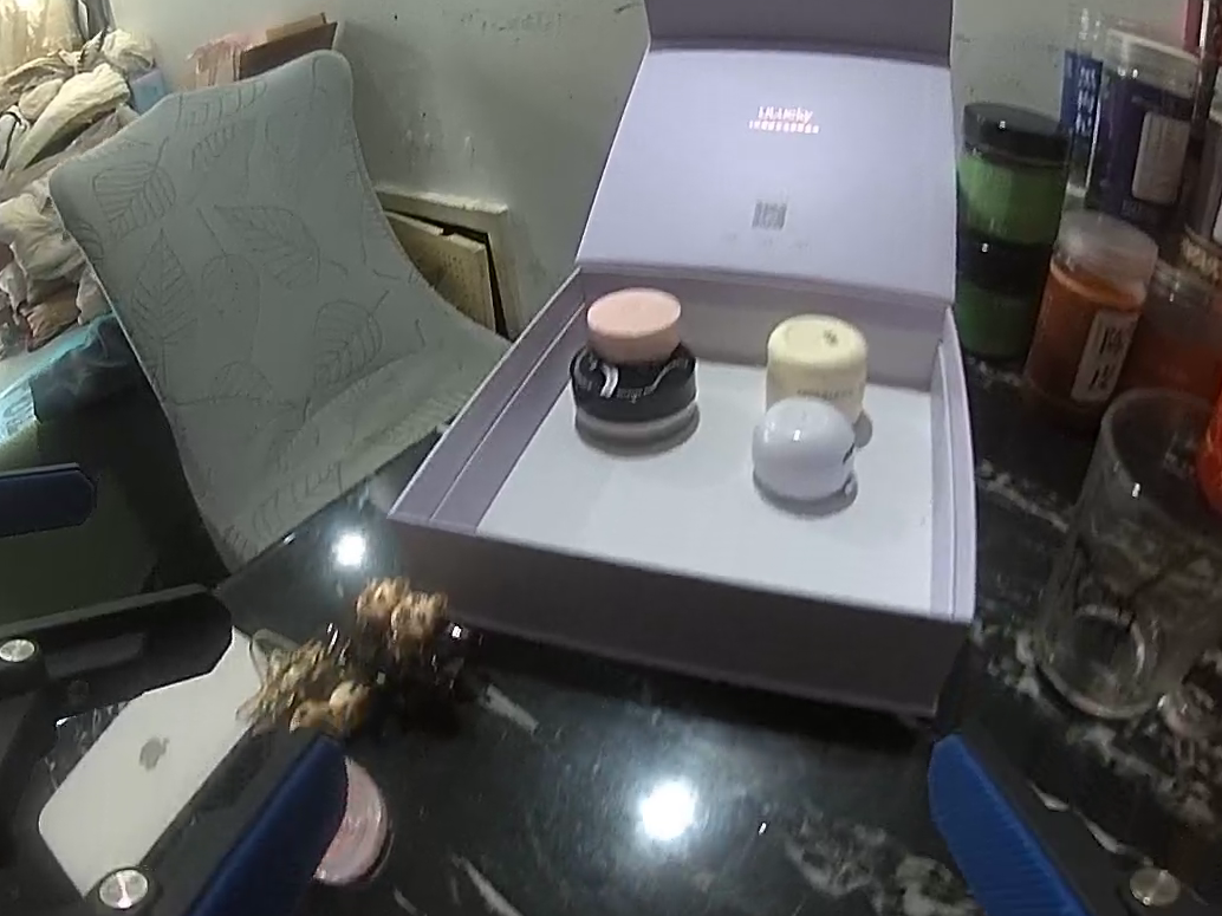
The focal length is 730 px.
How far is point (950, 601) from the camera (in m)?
0.257
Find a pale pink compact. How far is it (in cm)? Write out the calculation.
Location: (639, 322)
Edges: (587, 326), (678, 326)
Apparent size = 678 - 587 = 91 px
Actual size ≈ 4.8 cm
Depth = focal length * actual size / apparent size = 730 * 4.8 / 91 = 38.5 cm
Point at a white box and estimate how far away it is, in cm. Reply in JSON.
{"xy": [784, 161], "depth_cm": 41.0}
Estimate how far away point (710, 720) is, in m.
0.273
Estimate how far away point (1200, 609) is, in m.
0.188
